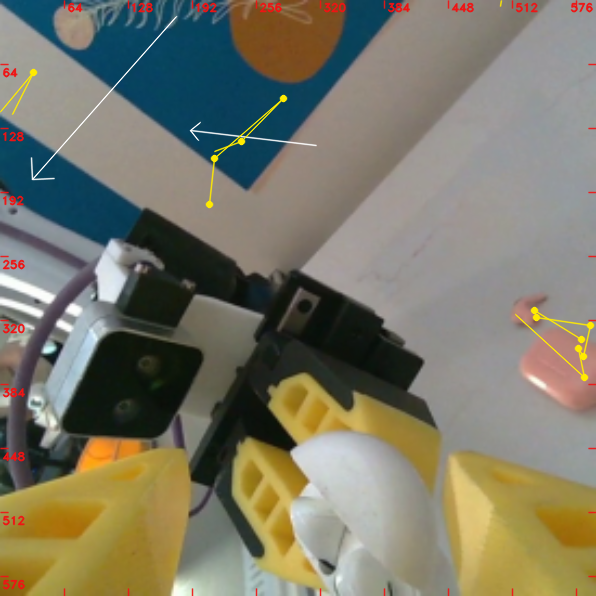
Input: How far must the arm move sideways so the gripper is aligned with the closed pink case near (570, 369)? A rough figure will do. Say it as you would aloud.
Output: seven inches to the right
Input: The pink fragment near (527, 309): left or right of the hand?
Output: right
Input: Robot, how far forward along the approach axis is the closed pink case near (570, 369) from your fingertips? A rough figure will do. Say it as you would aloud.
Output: eight inches
